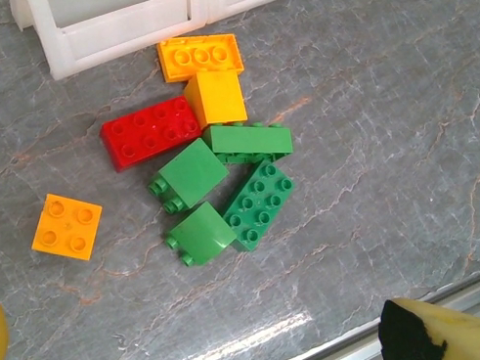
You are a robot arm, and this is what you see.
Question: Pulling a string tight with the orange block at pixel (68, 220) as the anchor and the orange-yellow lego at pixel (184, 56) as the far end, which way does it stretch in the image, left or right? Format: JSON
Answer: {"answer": "right"}

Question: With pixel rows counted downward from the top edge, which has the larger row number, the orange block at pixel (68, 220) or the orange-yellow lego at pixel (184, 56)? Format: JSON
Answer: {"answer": "the orange block"}

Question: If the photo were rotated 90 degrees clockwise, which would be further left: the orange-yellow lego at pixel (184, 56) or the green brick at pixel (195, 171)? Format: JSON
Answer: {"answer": "the green brick"}

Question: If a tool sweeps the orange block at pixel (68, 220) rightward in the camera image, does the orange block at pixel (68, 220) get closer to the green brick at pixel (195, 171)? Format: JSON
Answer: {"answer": "yes"}

